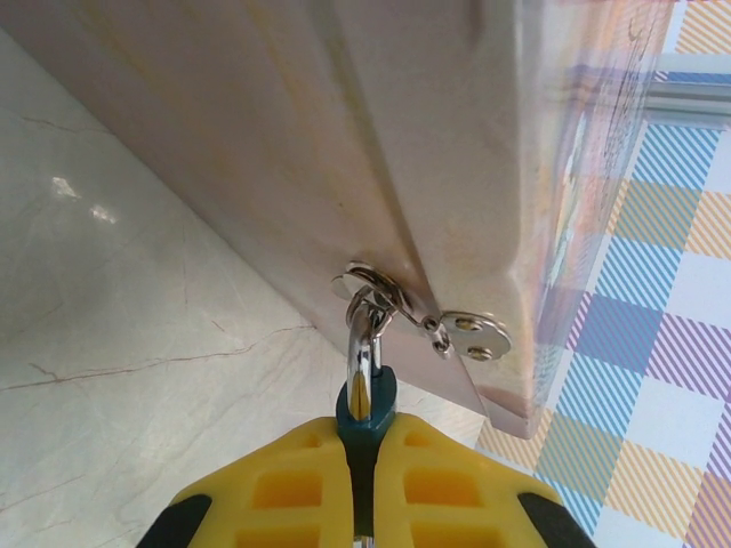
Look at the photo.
Which has the larger depth value, the small metal hasp at (394, 300) or point (239, 328)? -> point (239, 328)
How much distance separates the camera from the padlock at (366, 413)? -> 8.1 cm
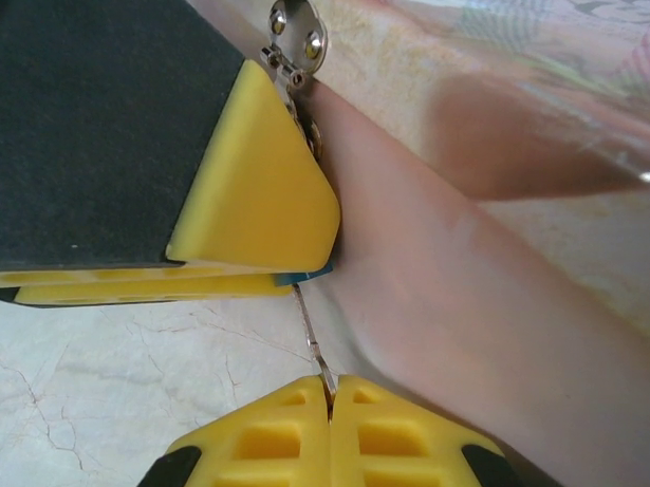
Which has the larger depth value, point (369, 384) or point (166, 92)? -> point (369, 384)
How much distance separates the camera from point (222, 371)? -> 19.6 cm
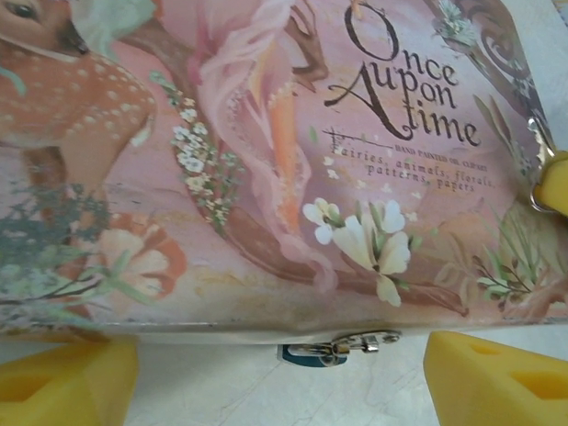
Which has the larger depth value, the small silver clasp at (358, 341) or point (197, 189)? -> the small silver clasp at (358, 341)
How much distance separates the camera from point (90, 375)? -> 7.1 cm
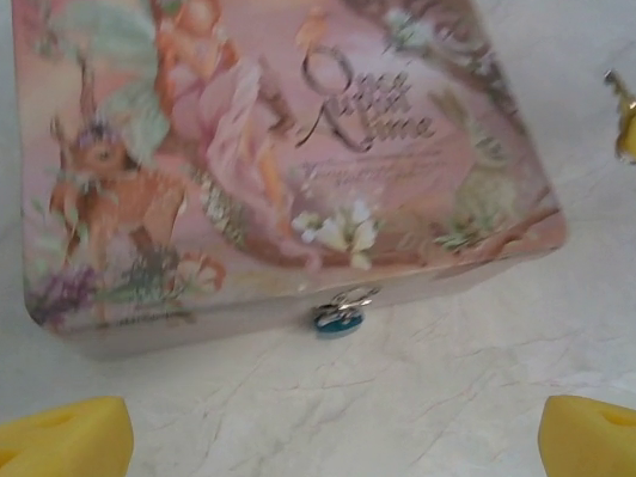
Which has the larger depth value, point (13, 225) or the pink tin at (267, 159)? -> point (13, 225)
How much distance separates the camera from point (301, 408)? -> 25.2 cm
